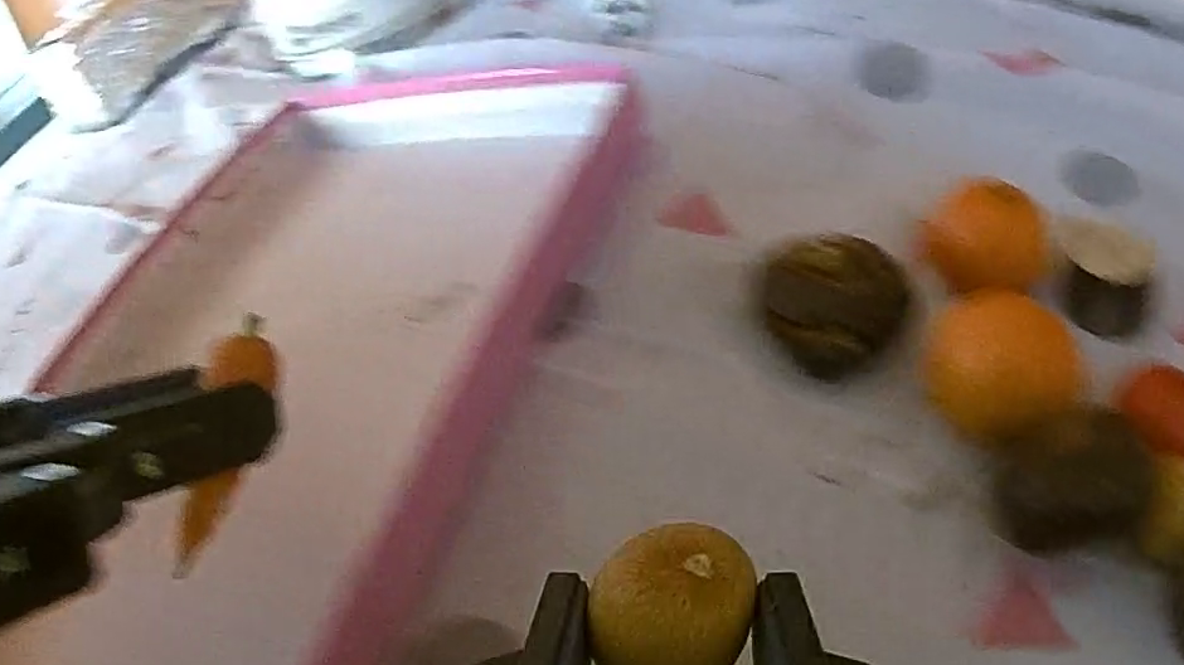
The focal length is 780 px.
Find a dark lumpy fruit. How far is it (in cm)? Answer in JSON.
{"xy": [829, 296], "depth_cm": 20.7}
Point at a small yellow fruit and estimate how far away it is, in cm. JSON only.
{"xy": [675, 597], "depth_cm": 10.6}
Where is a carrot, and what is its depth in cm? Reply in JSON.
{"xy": [242, 358], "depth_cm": 16.7}
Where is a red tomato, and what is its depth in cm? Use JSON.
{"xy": [1159, 398], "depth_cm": 17.4}
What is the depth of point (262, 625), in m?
0.178
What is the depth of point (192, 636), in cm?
17.7
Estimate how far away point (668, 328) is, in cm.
23.3
